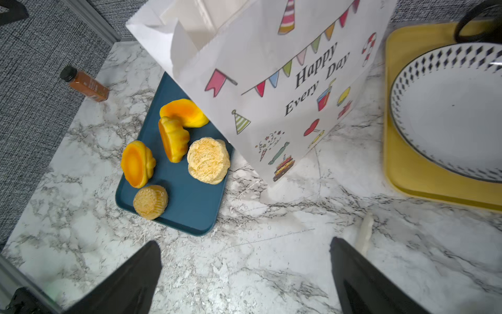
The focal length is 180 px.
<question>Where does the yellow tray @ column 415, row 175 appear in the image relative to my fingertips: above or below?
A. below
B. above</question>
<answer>B</answer>
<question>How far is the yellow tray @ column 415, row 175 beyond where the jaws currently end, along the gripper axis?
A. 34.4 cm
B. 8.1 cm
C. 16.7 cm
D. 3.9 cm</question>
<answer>C</answer>
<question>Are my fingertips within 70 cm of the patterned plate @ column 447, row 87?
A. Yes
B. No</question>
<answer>A</answer>
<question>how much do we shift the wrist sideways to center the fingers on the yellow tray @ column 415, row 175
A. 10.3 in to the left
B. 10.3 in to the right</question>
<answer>B</answer>
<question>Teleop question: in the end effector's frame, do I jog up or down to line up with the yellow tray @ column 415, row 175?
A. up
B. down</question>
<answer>B</answer>
